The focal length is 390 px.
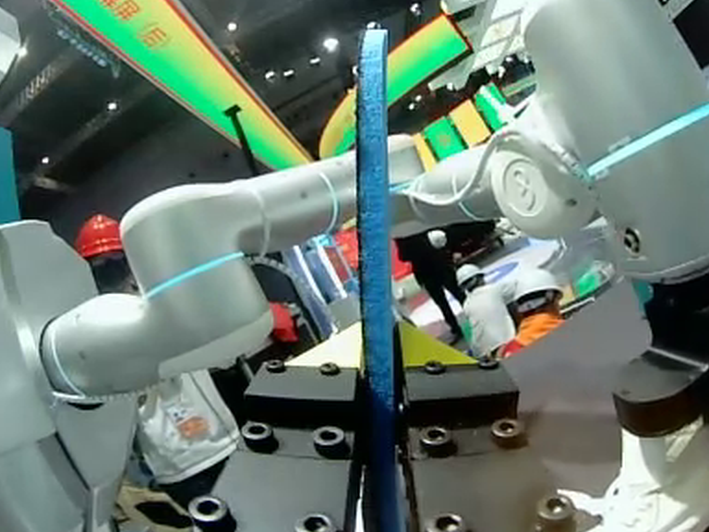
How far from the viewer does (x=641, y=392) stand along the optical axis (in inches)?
6.83

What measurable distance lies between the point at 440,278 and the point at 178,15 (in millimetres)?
4953

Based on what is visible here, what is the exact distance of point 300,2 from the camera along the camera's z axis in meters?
5.563

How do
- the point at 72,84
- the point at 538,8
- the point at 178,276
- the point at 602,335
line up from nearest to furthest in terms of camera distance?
the point at 538,8, the point at 178,276, the point at 602,335, the point at 72,84

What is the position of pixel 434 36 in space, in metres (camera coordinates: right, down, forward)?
(1.591, -4.517, 6.687)

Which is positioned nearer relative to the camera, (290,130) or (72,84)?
(72,84)

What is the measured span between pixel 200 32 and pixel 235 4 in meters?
0.924

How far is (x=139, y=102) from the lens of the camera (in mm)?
5876

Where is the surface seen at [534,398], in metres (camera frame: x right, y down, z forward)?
(0.341, 0.274, 0.683)

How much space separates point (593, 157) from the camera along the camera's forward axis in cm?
18.5

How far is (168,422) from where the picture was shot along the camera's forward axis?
111.2 cm

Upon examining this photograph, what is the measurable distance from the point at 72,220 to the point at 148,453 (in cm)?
760.2

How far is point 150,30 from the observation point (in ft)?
14.219

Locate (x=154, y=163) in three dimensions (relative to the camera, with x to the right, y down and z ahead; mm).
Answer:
(-4177, -1919, 7144)

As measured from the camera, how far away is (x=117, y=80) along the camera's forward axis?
5.142 metres

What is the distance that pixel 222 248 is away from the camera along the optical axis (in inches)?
15.27

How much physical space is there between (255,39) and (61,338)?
23.399 feet

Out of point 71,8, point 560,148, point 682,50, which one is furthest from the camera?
point 71,8

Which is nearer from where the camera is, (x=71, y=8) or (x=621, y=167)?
(x=621, y=167)

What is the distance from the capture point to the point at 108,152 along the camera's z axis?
6.717 metres

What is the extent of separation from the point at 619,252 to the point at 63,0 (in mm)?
5947

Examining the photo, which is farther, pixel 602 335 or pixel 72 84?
pixel 72 84

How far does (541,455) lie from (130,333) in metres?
0.572
